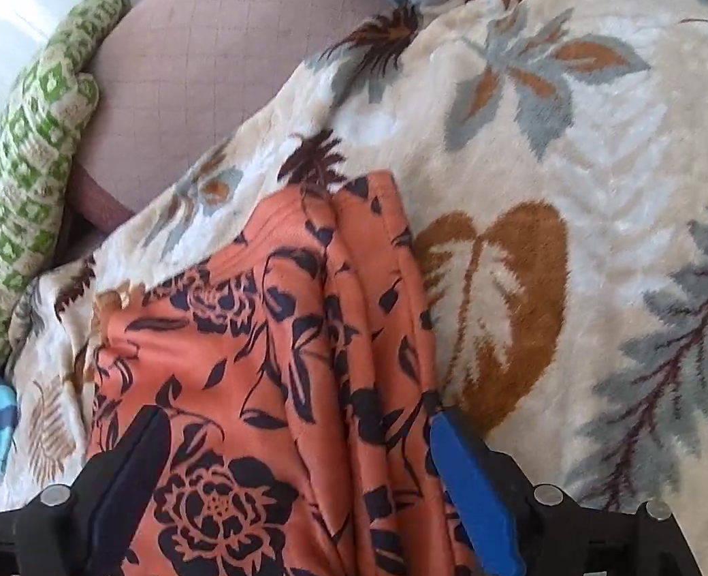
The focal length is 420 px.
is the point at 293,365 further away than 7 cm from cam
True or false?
True
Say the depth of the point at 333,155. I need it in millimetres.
299 mm
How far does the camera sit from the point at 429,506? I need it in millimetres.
137 mm
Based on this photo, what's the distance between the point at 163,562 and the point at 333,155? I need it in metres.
0.281 m
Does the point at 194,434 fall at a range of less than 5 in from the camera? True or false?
False
